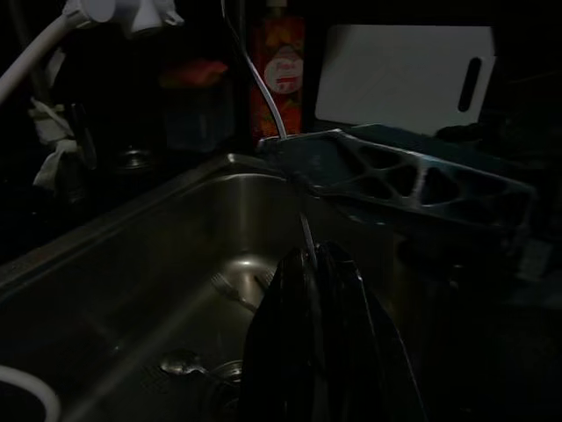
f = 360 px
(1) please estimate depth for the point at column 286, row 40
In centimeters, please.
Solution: 56.6 cm
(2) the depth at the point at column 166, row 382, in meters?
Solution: 0.466 m
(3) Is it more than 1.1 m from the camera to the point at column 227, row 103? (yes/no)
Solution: No
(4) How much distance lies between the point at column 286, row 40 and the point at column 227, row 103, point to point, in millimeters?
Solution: 142 mm
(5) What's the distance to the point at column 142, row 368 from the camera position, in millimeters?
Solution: 482 mm
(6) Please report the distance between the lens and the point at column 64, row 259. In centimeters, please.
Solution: 39.3 cm
